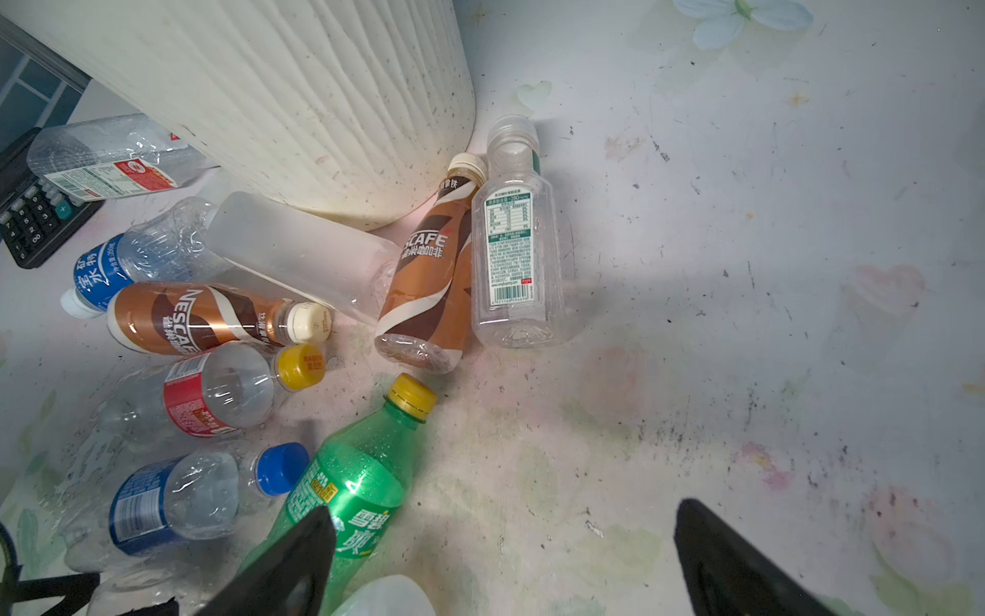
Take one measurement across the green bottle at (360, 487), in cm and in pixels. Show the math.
Real span ≈ 5.7 cm
Opposite edges: (314, 457), (396, 511)
Span in the image = √((396 − 314)² + (511 − 457)²) = 98 px
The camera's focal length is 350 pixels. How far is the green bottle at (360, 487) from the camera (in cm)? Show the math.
Distance from the camera = focal length × real span ÷ span in the image = 350 × 5.7 ÷ 98 = 20.4 cm
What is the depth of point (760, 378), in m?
0.217
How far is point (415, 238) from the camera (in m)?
0.237
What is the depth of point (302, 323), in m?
0.270
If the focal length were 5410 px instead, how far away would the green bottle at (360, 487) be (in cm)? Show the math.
Distance from the camera = focal length × real span ÷ span in the image = 5410 × 5.7 ÷ 98 = 314.7 cm
